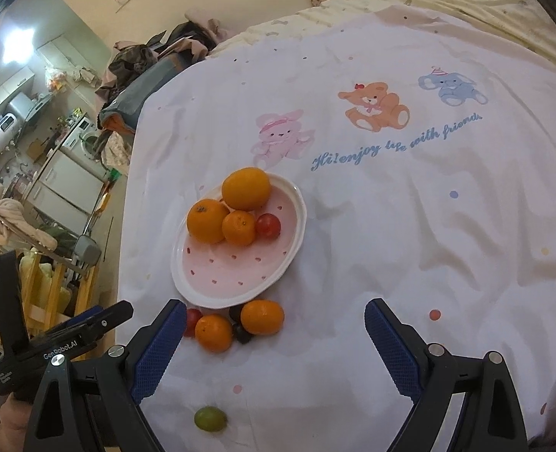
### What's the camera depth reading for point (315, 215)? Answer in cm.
Approximately 27.5 cm.

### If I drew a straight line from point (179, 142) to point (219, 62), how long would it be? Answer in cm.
Approximately 40.9 cm.

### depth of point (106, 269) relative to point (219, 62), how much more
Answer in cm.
Approximately 71.5 cm.

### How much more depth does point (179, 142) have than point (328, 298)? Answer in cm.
Approximately 27.4 cm.

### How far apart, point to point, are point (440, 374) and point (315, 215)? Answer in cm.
Approximately 23.1 cm.

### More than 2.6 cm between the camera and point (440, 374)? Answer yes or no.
Yes.

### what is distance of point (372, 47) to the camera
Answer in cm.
Approximately 41.5 cm.

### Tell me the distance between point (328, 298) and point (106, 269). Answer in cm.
Approximately 175.0 cm.

